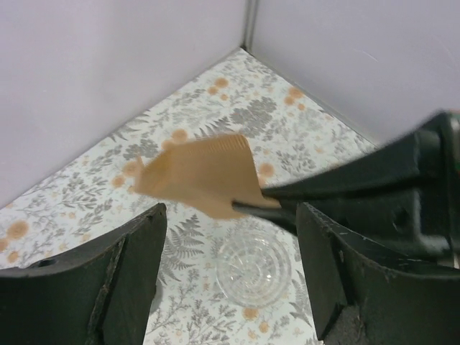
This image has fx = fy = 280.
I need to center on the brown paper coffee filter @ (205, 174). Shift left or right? Left
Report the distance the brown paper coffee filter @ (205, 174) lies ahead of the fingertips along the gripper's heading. About 1.7 centimeters
